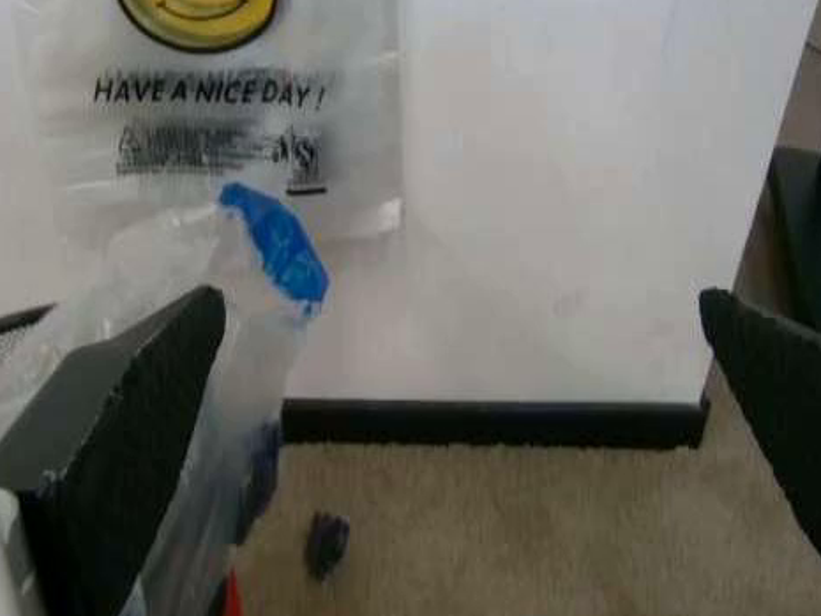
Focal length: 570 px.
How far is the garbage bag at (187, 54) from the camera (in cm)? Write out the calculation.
True span ≈ 30.5 cm
Edges: (30, 54), (396, 54)
Apparent span = 396 - 30 = 366 px
Depth = focal length · true span / apparent span = 570 · 30.5 / 366 = 47.5 cm
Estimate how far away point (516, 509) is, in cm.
63.2
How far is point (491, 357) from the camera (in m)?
0.627
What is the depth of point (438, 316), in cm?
60.5
